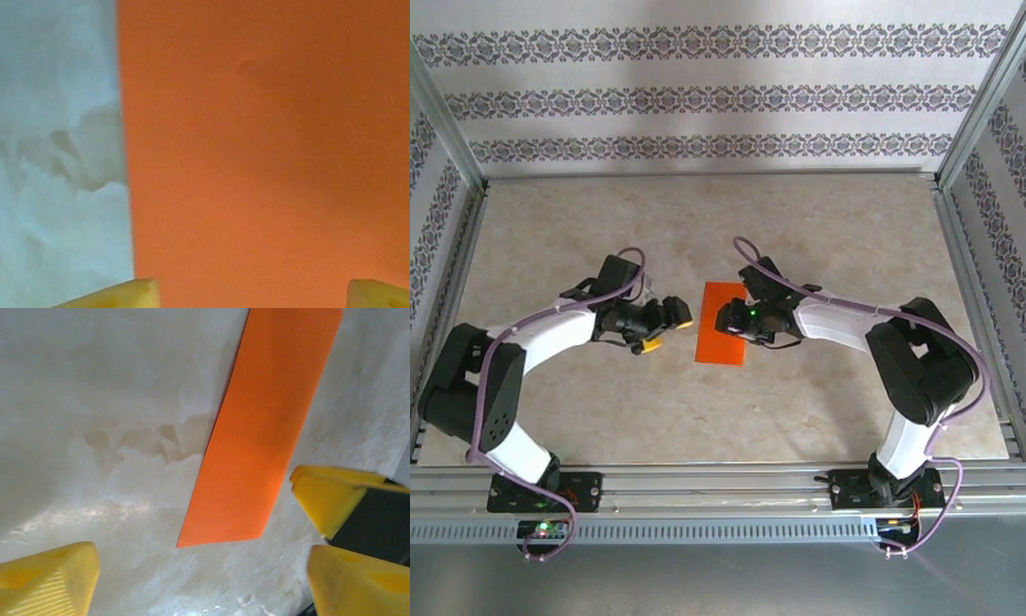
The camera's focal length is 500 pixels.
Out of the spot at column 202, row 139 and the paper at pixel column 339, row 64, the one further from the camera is the spot at column 202, row 139.
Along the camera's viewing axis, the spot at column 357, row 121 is 10 centimeters out.
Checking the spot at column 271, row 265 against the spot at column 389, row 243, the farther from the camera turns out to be the spot at column 271, row 265.
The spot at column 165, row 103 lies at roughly 13 centimeters from the camera.
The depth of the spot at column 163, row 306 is 16 centimeters.
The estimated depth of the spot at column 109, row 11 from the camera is 14 centimeters.
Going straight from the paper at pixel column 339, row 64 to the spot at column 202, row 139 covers 4 centimeters.
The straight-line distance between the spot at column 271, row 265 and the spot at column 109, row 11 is 8 centimeters.
